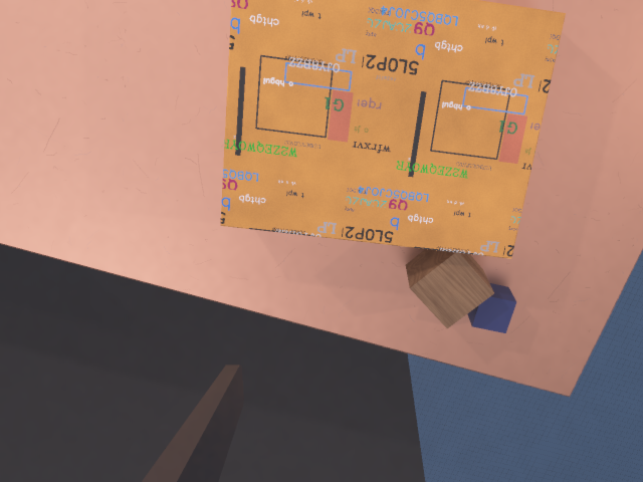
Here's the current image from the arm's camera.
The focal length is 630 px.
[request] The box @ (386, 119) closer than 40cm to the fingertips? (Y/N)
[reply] Y
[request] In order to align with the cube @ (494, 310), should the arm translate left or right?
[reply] Right, as far as I can tell.
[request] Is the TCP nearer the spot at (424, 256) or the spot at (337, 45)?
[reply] the spot at (337, 45)
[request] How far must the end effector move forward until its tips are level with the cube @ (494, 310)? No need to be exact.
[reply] About 33cm.
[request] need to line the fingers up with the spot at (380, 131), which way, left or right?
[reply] Left, that's it.
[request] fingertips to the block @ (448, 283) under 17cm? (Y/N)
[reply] N
